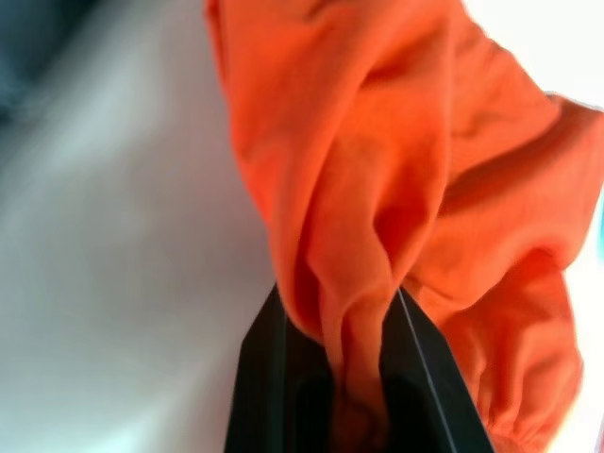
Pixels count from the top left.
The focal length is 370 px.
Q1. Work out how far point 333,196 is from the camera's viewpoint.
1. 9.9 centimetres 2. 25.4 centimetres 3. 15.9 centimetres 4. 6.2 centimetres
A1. 4. 6.2 centimetres

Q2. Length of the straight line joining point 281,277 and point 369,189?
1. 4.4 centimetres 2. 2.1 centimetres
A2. 2. 2.1 centimetres

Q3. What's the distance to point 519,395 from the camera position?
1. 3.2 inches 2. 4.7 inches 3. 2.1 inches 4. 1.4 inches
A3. 2. 4.7 inches

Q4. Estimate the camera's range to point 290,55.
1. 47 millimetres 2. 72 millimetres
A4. 2. 72 millimetres

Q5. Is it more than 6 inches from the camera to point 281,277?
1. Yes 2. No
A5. 2. No

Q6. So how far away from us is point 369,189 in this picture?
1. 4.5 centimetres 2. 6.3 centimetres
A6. 2. 6.3 centimetres

